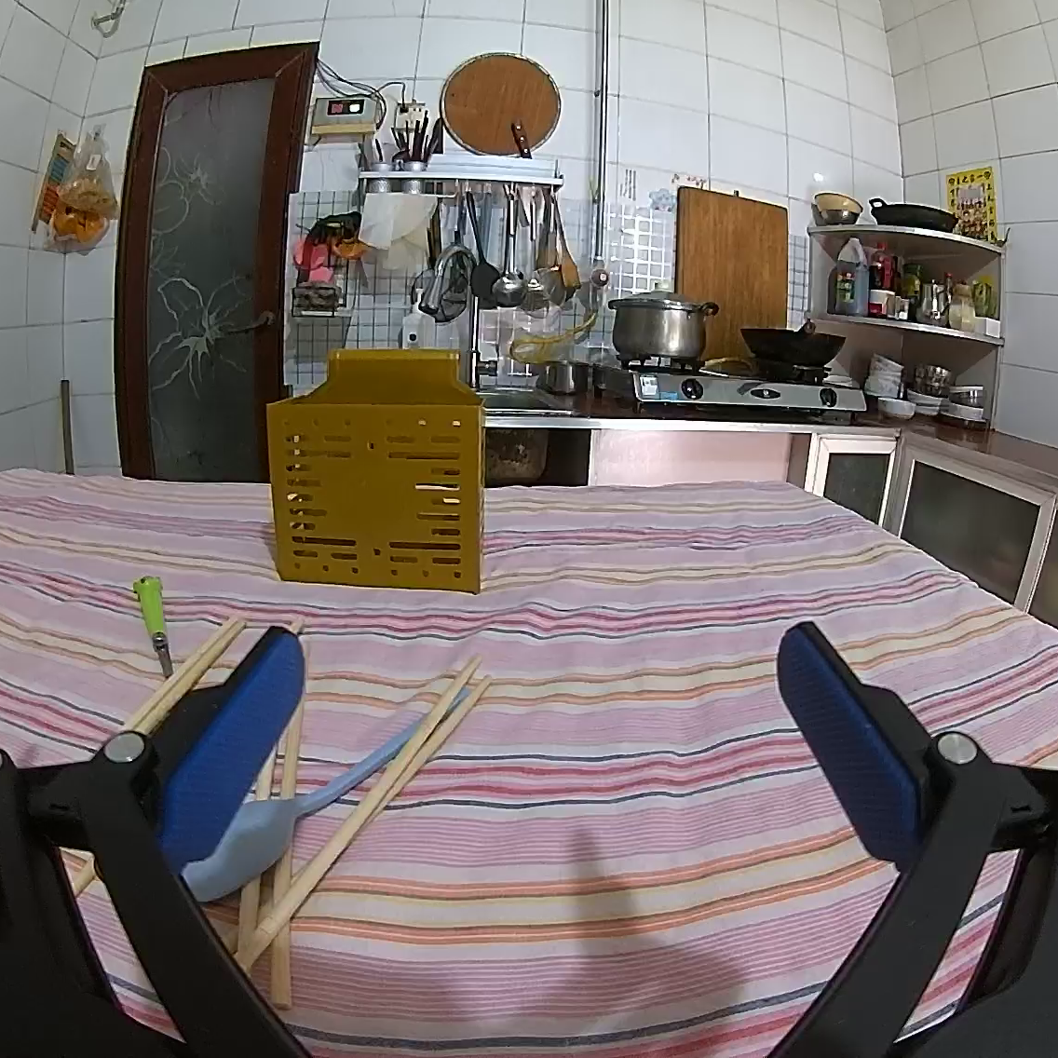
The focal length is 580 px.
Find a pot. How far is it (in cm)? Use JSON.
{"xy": [652, 324], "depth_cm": 138.4}
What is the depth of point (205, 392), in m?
1.609
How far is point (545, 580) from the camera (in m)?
0.408
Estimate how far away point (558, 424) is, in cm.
120.5
